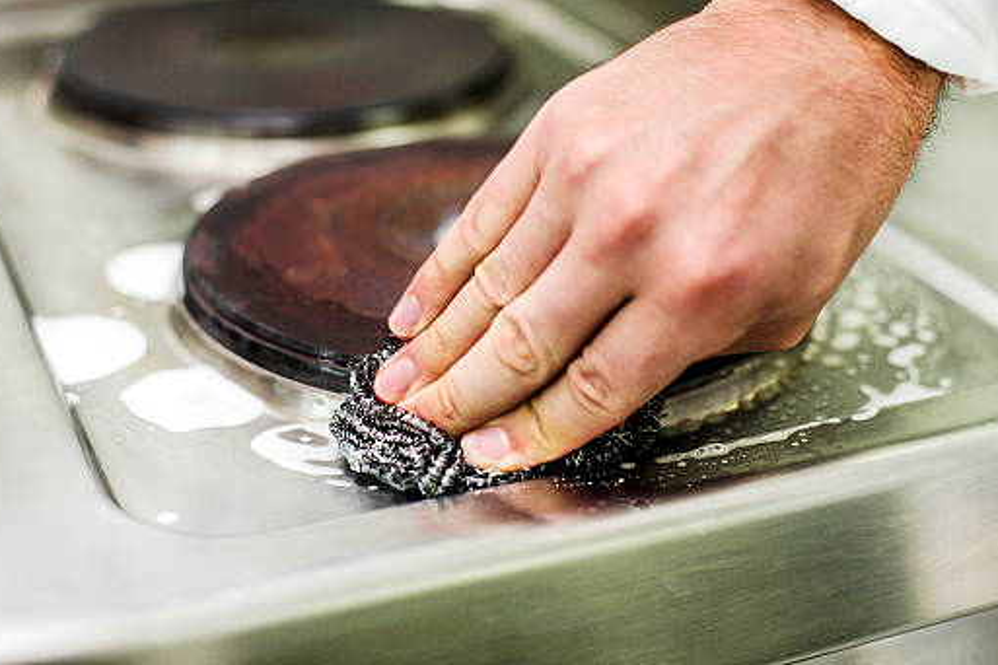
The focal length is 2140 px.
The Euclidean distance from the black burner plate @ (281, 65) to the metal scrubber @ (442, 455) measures 340 millimeters.
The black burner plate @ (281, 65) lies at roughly 863 millimeters from the camera.
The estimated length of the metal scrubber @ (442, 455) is 83 millimeters.
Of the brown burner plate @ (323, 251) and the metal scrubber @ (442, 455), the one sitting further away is the brown burner plate.
